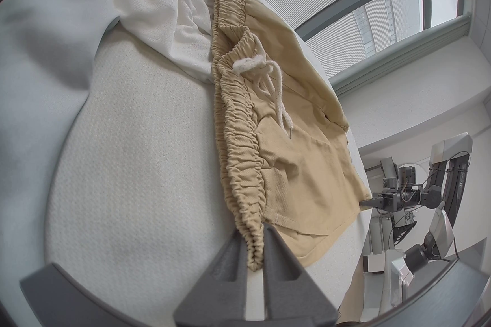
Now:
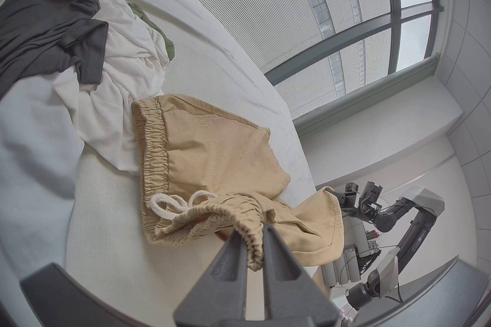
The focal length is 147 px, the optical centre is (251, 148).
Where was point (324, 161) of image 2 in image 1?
[359, 126]
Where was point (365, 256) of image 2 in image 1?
[400, 227]
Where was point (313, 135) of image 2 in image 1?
[347, 96]
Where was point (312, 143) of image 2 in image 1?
[347, 104]
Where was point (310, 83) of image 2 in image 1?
[339, 40]
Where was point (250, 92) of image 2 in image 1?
hidden
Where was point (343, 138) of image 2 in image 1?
[378, 100]
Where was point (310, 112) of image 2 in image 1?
[342, 73]
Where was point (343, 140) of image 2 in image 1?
[378, 102]
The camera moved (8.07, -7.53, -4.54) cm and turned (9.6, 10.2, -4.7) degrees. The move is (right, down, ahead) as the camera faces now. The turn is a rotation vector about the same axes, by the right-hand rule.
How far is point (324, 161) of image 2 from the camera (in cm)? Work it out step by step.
Same point in image 1: (359, 126)
Lens distortion: too large to triangulate
Estimated depth ≈ 191.7 cm
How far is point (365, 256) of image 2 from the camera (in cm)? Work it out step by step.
Same point in image 1: (400, 227)
Lens distortion: too large to triangulate
Estimated depth ≈ 147.7 cm
